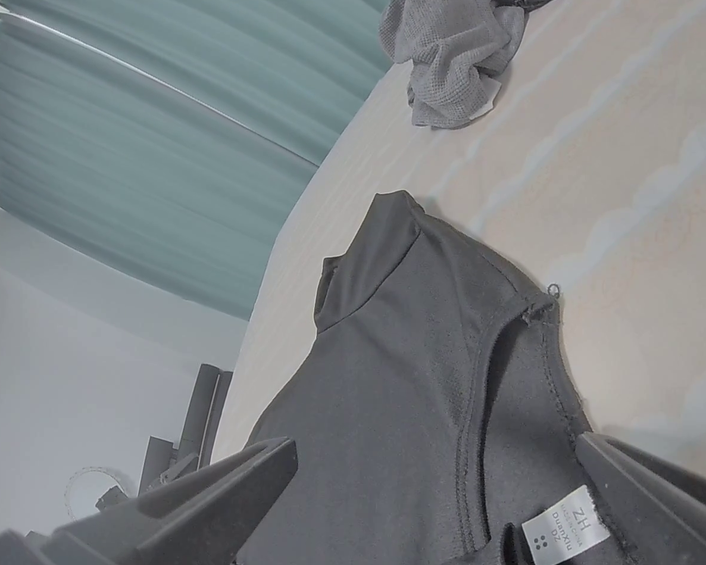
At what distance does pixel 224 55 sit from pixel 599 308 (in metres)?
1.783

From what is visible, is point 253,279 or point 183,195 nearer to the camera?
point 183,195

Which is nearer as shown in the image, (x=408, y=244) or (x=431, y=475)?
(x=431, y=475)

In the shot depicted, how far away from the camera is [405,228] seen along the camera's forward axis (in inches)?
8.87

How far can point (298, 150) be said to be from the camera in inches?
63.96

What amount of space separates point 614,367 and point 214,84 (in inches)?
73.15

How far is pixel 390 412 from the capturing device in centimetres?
17.5

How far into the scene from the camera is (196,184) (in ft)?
6.084

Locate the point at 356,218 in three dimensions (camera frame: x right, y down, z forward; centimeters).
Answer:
(0.4, -8.6, 41.8)

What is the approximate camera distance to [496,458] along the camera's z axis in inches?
4.02

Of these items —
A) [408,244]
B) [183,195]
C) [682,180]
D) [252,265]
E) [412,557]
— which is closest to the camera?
[682,180]

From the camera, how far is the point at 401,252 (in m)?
0.227

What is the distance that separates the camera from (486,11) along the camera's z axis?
23.3cm

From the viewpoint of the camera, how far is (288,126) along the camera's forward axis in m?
1.534

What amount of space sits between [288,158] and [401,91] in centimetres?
123.9

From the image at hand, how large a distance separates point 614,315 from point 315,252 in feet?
1.642

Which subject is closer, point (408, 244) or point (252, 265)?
point (408, 244)

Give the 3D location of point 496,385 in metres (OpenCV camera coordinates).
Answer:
(0.058, 0.043, 0.113)

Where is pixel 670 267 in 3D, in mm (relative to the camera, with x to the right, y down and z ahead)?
(108, -6, 70)

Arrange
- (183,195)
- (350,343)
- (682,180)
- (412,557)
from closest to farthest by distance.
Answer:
(682,180), (412,557), (350,343), (183,195)

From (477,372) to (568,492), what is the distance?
5.8 cm

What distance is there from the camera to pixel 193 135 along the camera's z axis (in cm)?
161.6
